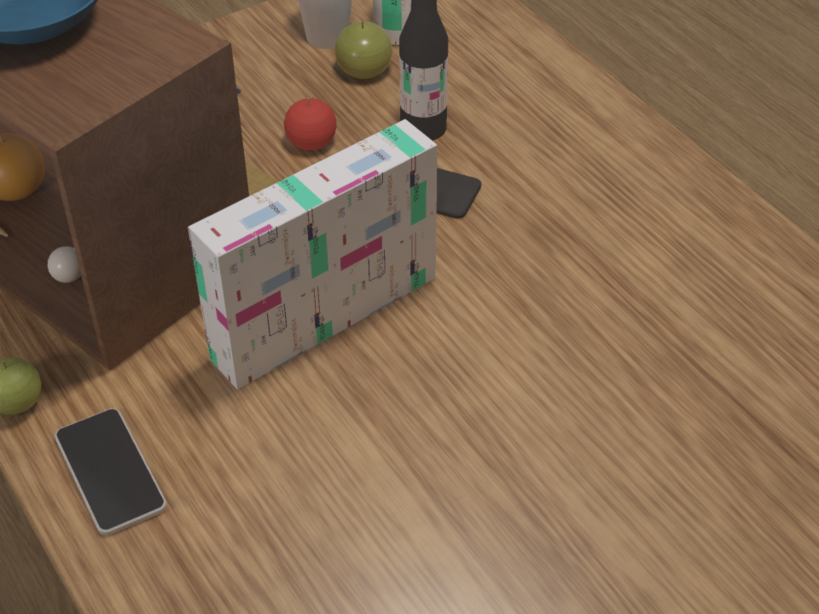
Straight-line distance, the box near 316,251 to the phone near 110,472 in meters? Digits only.
0.31
What is the distance between the camera and the phone near 110,472 in meters? Digits only.
1.40
For this image, determine the depth of the box near 316,251. Measure in meters. Digits only.
1.43
How much distance separates the camera from the ball near 64,264 in meters? Digits only.
1.55
Compute the depth of pixel 400,237 in camera coordinates. Measure in meters. Digits only.
1.51
If I'm looking through this camera, how far away is pixel 43,120 in meters? Digits only.
1.31
Please compute the straight-line distance between the ball near 64,264 and pixel 43,120. Measure in meters. Digits only.
0.28
